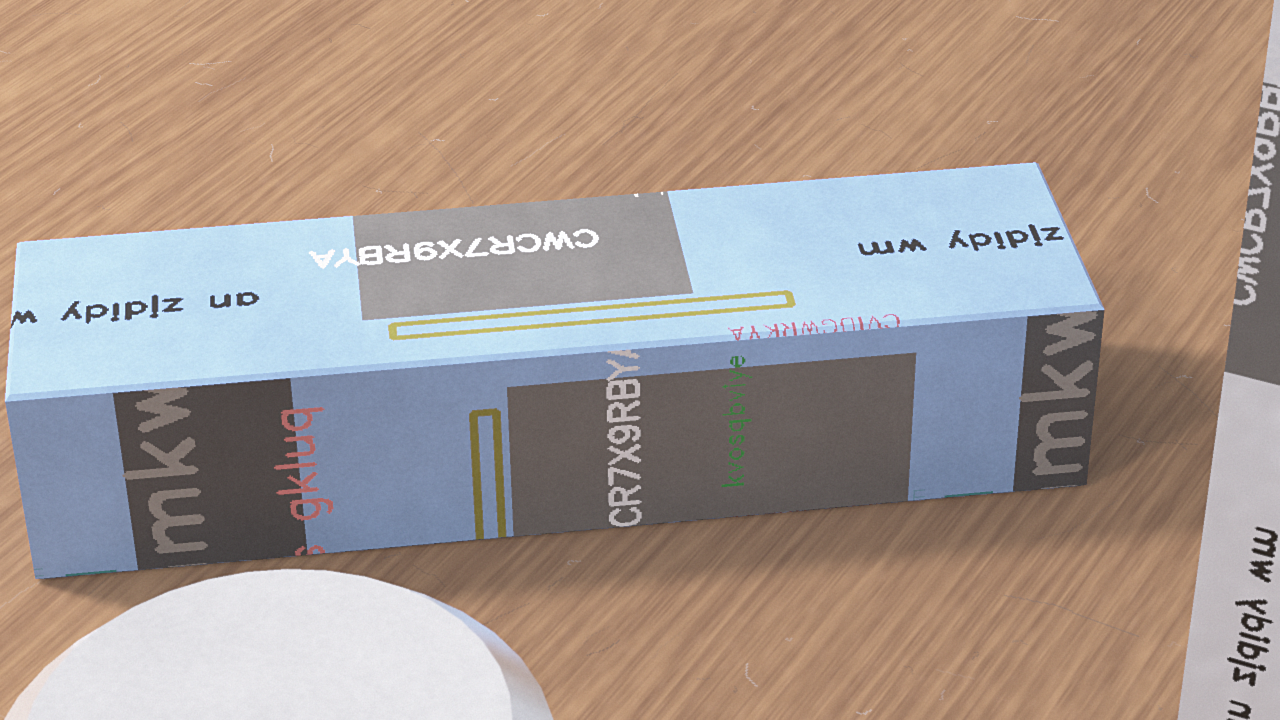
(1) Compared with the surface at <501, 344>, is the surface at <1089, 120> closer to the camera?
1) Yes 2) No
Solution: 2
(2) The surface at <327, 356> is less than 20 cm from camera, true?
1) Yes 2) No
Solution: 2
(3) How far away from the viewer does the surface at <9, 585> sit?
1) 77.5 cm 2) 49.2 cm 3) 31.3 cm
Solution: 2
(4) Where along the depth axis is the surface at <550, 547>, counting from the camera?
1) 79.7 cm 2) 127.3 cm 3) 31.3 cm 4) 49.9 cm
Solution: 4
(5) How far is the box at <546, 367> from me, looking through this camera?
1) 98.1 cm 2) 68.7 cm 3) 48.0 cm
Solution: 3
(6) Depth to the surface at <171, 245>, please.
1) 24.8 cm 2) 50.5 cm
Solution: 2
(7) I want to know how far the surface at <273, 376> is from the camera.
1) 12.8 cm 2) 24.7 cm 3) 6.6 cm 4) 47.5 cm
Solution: 4
